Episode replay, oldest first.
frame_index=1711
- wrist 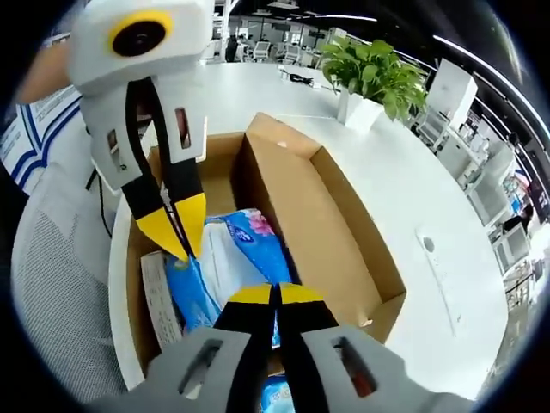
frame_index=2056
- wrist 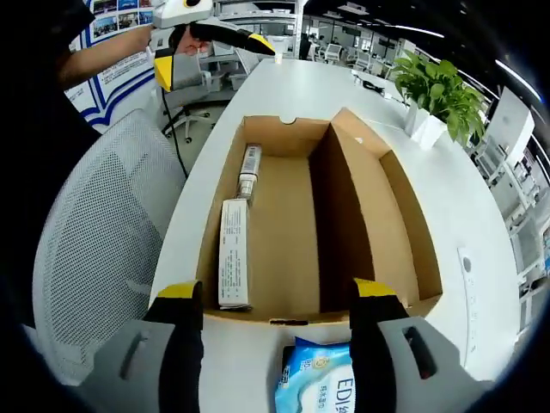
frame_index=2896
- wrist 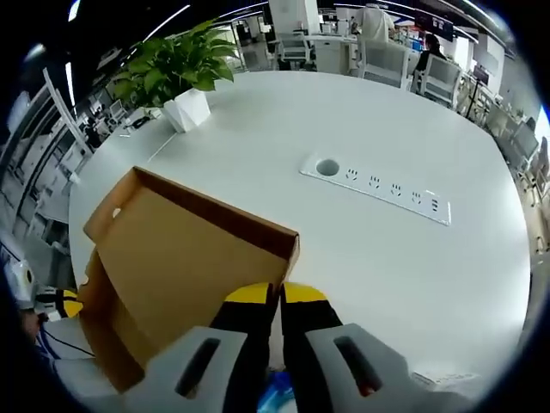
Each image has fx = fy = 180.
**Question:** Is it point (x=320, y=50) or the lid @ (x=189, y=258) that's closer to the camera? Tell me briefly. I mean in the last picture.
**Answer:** The lid @ (x=189, y=258) sits closer.

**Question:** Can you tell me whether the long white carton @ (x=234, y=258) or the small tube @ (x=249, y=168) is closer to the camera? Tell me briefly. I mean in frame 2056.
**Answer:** The nearer one is the long white carton.

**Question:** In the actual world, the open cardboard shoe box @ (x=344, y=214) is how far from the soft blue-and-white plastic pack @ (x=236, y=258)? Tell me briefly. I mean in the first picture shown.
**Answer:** Somewhere around 20.7 centimeters.

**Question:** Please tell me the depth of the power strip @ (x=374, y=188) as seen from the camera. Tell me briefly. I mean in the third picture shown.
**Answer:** 27.0 centimeters.

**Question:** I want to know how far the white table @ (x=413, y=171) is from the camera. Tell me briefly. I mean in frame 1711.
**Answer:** Roughly 45.9 centimeters.

